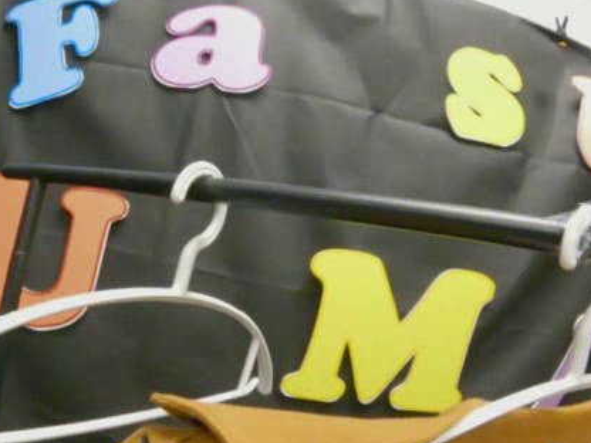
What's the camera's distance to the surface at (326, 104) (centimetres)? 77.9 centimetres
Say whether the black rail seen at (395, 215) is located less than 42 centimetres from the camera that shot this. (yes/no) Yes
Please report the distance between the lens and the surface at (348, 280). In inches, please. 28.5 inches
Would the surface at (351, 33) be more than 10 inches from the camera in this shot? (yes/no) Yes
